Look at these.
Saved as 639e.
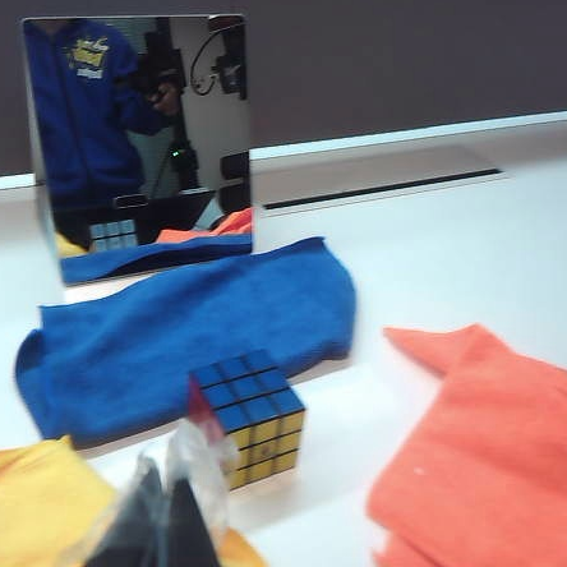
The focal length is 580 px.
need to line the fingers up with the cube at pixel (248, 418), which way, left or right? Right.
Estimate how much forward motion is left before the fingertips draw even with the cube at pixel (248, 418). 19.6 cm more.
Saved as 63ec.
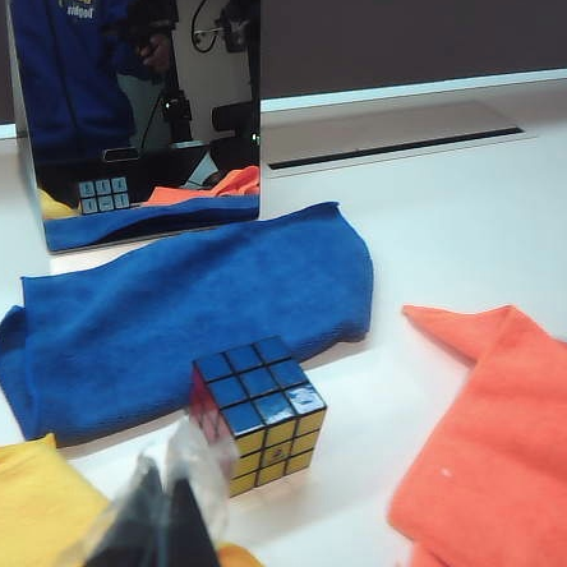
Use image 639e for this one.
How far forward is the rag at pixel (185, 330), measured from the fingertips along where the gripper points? The rag at pixel (185, 330): 33.6 cm.
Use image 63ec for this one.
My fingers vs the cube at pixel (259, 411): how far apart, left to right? 2.9 cm to the right or so.
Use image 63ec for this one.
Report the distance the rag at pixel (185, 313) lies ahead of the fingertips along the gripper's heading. 29.5 cm along the approach axis.
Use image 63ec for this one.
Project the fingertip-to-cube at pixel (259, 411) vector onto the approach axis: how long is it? About 16.6 cm.
